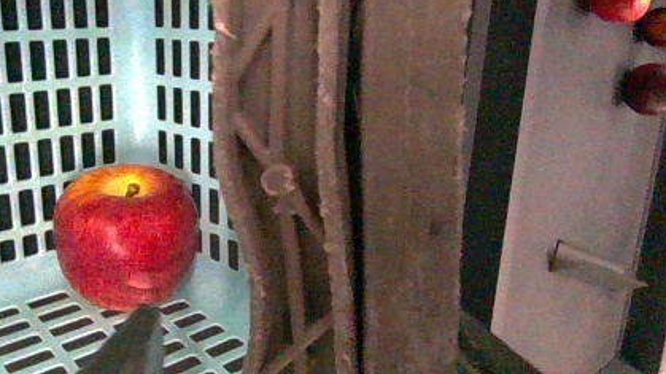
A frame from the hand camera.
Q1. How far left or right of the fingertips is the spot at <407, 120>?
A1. 0.010 metres to the right

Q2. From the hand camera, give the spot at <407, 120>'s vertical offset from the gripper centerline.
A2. 0.041 metres up

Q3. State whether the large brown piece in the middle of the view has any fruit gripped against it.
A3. No, no fruit is gripped against it.

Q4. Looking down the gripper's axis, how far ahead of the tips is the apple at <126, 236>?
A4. 0.195 metres

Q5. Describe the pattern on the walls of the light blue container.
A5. The walls have rows of rectangular slots forming a grid.

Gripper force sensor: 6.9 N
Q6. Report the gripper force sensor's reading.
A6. 6.9 N

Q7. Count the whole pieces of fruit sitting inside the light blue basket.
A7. There is one piece of fruit in the basket.

